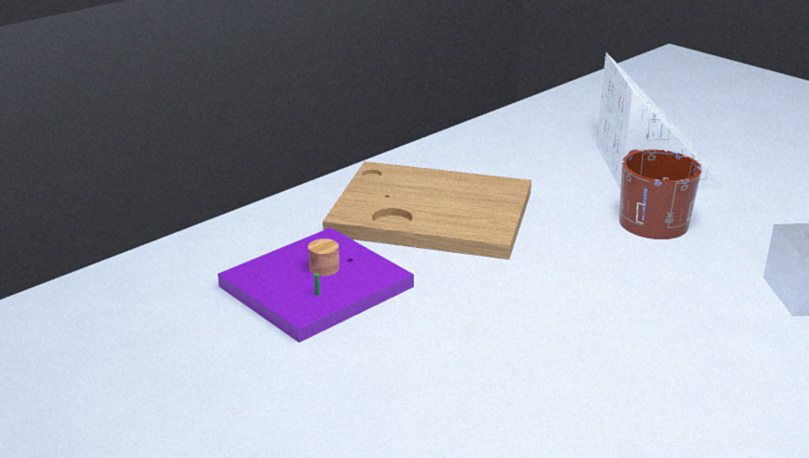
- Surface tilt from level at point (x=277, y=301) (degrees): 0
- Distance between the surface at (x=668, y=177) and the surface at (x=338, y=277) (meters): 0.420
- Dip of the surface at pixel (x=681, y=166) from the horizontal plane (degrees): 87
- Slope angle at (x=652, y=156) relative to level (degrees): 87
